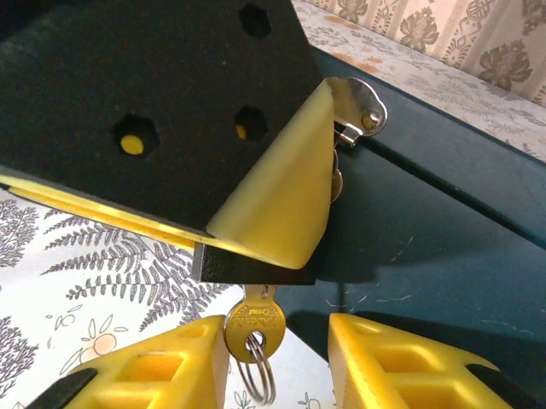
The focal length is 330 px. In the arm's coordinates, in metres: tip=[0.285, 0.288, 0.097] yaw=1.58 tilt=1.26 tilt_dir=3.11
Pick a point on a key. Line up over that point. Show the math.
Key: at (257, 314)
Spot straight below the gripper: (279, 331)
Error right in the image ≈ -0.007 m
Error up in the image ≈ -0.001 m
Image right, in the arm's axes = (cos(yaw), sin(yaw)) = (cos(1.58), sin(1.58)) = (-0.009, 1.000)
Image up, in the arm's axes = (-sin(yaw), cos(yaw)) = (-1.000, -0.009)
Move = error right × image right + error up × image up = -0.007 × (-0.009, 1.000) + (-0.001) × (-1.000, -0.009) = (0.001, -0.007) m
New position = tip + move = (0.285, 0.288) + (0.001, -0.007) = (0.286, 0.281) m
Length of the move = √(0.001² + (-0.007)²) = 0.007 m
Lined up to begin with (within 0.02 m)? 0.007 < 0.02, so yes
